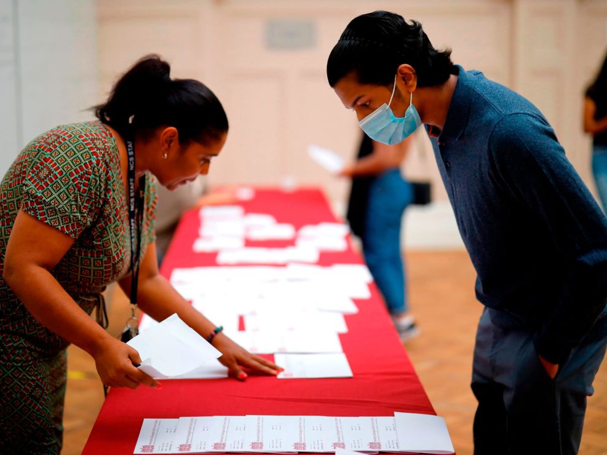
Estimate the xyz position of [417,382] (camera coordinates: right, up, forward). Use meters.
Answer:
(0.29, -0.39, 1.75)

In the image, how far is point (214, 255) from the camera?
318cm

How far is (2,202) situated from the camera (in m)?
1.47

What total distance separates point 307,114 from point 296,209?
2.85 meters

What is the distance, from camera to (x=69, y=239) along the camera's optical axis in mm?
1395

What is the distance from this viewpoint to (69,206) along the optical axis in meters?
1.38

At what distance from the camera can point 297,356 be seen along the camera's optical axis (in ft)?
6.29

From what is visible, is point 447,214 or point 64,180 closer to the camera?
point 64,180

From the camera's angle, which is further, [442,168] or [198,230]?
[198,230]

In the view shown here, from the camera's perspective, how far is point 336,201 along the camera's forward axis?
7242mm

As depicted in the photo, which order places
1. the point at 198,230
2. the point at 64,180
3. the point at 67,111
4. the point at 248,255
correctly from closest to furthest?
the point at 64,180
the point at 248,255
the point at 198,230
the point at 67,111

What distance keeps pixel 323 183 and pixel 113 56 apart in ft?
8.06

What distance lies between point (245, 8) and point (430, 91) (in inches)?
225

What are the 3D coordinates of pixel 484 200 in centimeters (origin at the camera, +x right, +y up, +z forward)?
(38, 6, 145)

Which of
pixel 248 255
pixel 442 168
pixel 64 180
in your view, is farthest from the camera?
pixel 248 255

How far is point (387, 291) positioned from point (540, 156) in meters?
2.93

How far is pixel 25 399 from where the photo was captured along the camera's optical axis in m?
1.54

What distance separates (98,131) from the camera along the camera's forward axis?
149 cm

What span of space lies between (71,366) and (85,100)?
89.8 inches

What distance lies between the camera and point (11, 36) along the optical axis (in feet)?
10.9

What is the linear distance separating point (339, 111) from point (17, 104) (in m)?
4.13

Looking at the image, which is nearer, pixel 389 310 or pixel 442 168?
pixel 442 168

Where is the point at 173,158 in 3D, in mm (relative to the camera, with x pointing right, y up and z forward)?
(-307, 164, 1628)
